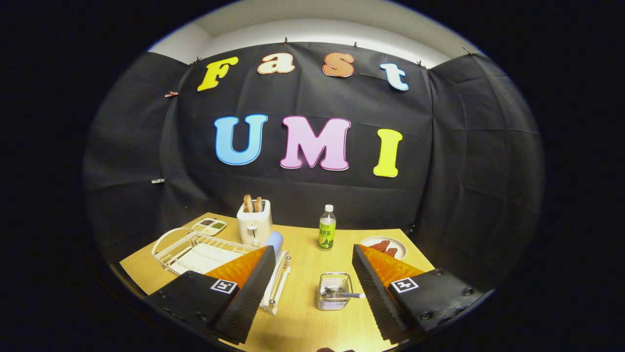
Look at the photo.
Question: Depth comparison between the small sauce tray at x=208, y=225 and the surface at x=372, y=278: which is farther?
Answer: small sauce tray at x=208, y=225

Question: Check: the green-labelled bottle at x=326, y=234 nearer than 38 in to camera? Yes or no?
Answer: yes

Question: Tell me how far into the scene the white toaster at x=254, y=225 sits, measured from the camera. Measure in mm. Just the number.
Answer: 499

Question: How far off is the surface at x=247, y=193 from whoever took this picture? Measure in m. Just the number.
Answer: 0.770

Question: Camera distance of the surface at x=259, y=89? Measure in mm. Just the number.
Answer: 669

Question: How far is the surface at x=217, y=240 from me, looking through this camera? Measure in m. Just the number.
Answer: 0.451

